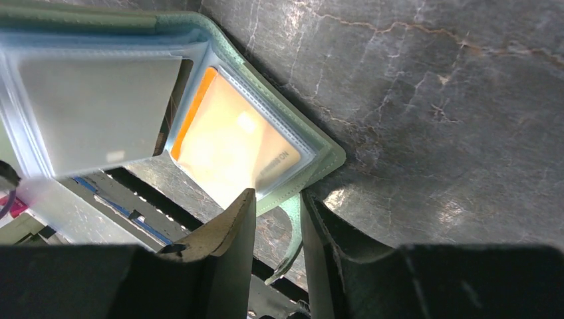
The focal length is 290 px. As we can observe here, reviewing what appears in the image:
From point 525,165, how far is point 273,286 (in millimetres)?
215

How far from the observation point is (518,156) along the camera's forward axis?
0.090 m

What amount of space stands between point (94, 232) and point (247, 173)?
45.5 centimetres

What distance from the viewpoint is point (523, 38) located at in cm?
7.2

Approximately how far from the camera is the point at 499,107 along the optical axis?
8.4cm

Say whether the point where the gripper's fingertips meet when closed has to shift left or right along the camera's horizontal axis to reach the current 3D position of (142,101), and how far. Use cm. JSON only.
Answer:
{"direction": "left", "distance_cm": 5.6}

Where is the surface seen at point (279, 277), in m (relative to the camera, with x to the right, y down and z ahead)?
(-0.001, 0.086, 0.212)

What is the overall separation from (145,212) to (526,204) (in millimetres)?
301

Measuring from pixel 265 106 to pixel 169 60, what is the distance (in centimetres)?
4.1

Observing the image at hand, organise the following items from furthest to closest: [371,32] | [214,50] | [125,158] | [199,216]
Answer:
[199,216]
[125,158]
[214,50]
[371,32]

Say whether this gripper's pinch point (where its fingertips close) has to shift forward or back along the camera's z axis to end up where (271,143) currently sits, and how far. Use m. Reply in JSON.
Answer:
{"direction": "back", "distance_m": 0.022}

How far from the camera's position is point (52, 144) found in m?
0.110

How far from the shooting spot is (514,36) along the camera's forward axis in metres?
0.073

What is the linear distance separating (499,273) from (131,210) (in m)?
0.341

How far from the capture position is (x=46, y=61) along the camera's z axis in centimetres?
8.6

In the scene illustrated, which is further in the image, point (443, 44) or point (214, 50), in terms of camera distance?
point (214, 50)

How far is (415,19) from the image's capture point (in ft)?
0.266

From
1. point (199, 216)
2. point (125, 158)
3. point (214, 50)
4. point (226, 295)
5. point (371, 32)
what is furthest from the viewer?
point (199, 216)

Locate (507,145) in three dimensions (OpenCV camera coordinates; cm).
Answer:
(7.2, -0.5, 9.0)

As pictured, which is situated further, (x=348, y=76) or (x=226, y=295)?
(x=348, y=76)

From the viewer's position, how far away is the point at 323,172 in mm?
131

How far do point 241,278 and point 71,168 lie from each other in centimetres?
9.2

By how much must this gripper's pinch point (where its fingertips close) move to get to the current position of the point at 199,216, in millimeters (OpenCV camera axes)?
(-66, 30, 90)

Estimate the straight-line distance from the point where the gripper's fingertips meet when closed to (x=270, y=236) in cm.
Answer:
6.3

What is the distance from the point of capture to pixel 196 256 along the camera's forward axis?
6.4cm

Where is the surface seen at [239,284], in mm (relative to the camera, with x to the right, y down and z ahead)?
(-13, 38, 88)

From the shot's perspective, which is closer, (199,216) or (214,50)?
(214,50)
